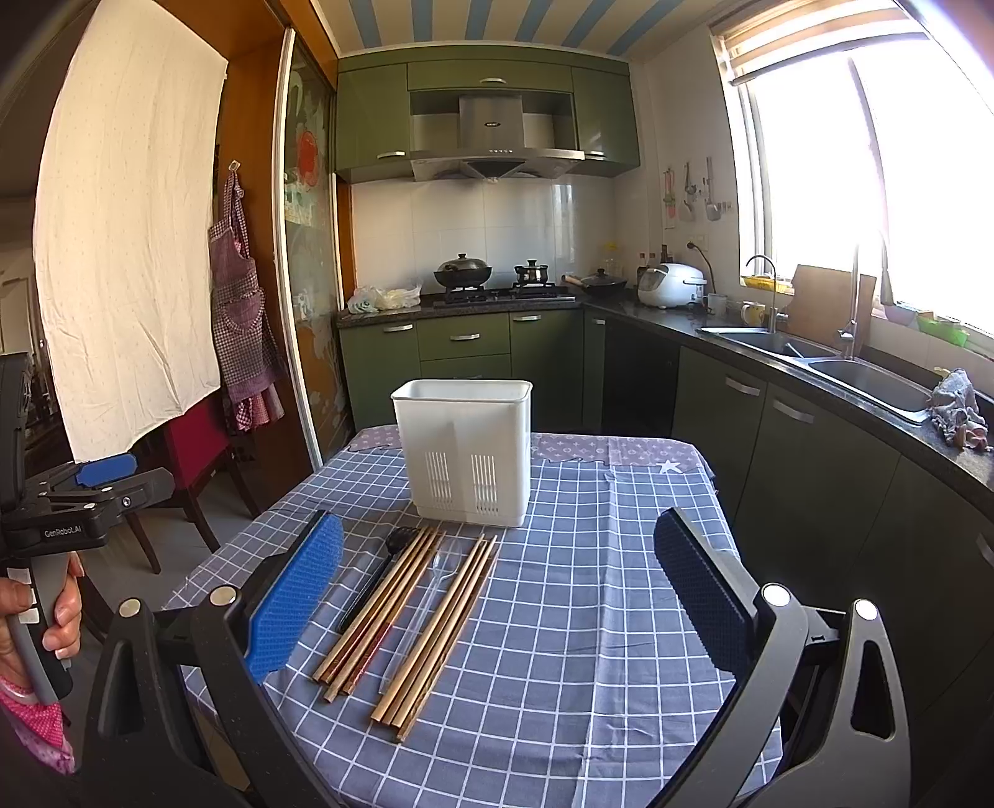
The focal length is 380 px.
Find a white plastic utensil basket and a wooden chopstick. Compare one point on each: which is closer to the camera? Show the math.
White plastic utensil basket: at (464, 430), depth ≈ 38.7 cm
Wooden chopstick: at (402, 677), depth ≈ 24.0 cm
Compare the depths: 24.0 < 38.7
Answer: wooden chopstick
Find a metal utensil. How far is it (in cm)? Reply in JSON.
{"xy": [398, 537], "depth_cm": 40.8}
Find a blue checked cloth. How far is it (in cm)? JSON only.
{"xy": [581, 685], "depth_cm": 23.2}
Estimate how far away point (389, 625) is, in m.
0.294
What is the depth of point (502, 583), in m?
0.347
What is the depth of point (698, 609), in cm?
7.6
